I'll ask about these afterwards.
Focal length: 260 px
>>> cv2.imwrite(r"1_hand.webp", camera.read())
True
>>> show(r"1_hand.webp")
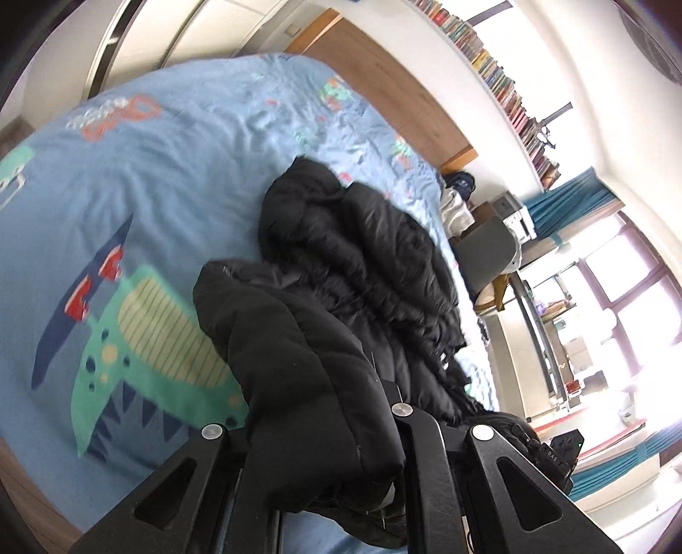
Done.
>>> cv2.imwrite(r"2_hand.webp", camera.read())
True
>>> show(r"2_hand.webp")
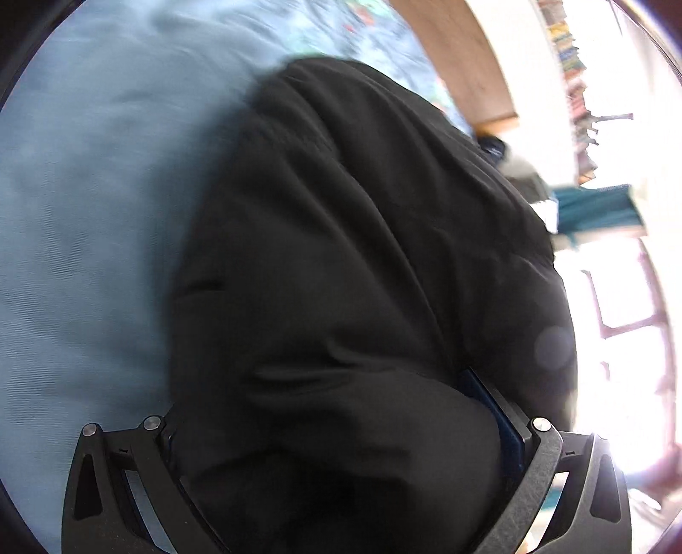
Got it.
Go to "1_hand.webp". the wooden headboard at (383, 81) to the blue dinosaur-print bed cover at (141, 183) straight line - 1753 millimetres
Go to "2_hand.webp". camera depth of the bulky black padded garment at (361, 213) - 96 millimetres
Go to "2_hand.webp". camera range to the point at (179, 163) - 95 millimetres
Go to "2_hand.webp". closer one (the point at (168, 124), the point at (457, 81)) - the point at (168, 124)
